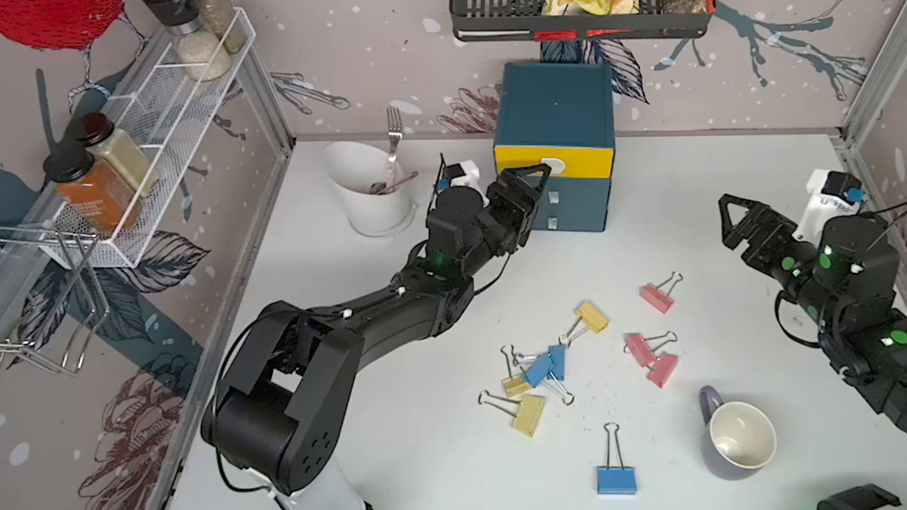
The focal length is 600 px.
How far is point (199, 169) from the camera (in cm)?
99.7
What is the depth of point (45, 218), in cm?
64.9
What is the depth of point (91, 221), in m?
0.67
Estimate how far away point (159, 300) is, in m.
0.88
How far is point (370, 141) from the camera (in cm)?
104.4
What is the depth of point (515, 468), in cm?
83.5
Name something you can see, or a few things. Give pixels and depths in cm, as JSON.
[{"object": "blue binder clip", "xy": [543, 363], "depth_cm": 90.5}, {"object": "metal fork", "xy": [395, 115], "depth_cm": 103.4}, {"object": "yellow binder clip small", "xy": [514, 382], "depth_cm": 89.5}, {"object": "white spice jar black lid", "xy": [175, 5], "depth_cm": 78.6}, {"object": "brown spice jar", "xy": [215, 11], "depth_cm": 86.1}, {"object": "white wire spice rack", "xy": [170, 107], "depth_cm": 83.9}]
